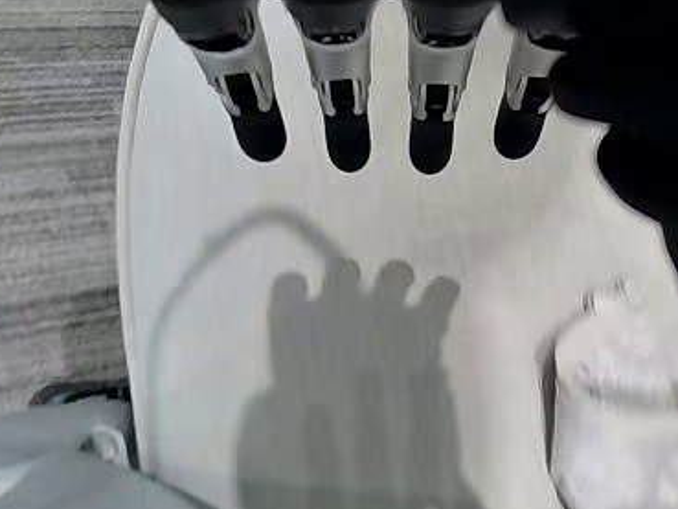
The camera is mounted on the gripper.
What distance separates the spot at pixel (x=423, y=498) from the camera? Roughly 8.7 in.
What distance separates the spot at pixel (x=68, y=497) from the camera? Roughly 8.3 in.
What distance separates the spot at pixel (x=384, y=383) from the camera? Roughly 8.8 in.
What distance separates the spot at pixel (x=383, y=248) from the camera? Roughly 9.1 in.
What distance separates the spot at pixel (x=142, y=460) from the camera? Roughly 9.3 in.
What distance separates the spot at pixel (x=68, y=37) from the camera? Roughly 24.2 in.
